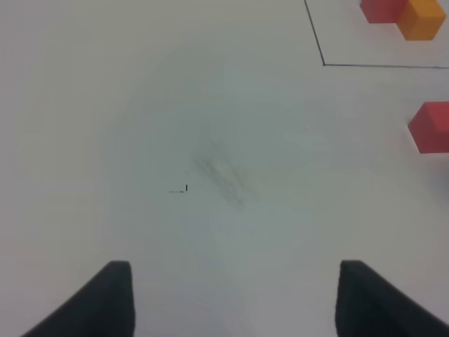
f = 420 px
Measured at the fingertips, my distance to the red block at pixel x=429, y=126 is 40.8 cm.
